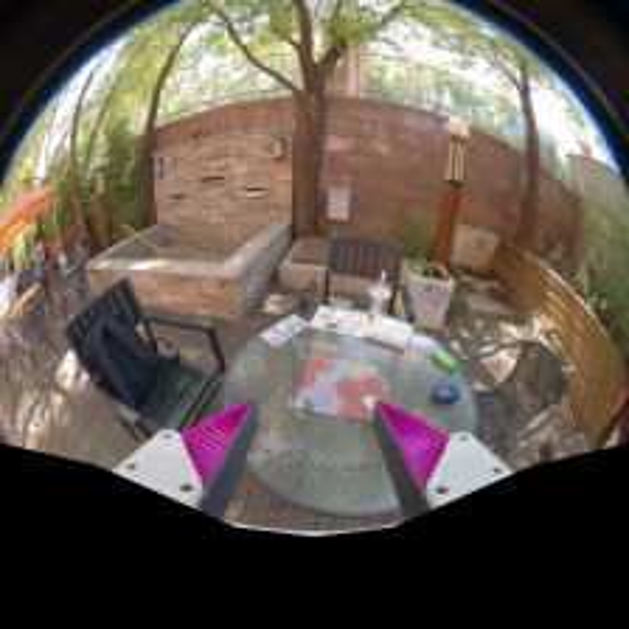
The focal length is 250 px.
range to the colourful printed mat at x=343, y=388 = 0.67 m
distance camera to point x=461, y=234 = 3.03 m
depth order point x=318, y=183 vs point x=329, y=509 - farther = point x=318, y=183
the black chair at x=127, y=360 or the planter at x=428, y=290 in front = the black chair
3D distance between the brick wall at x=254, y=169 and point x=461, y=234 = 3.16 m
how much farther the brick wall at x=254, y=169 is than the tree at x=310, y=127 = 0.52 m
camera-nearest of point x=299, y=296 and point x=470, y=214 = point x=299, y=296
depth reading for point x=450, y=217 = 2.05 m
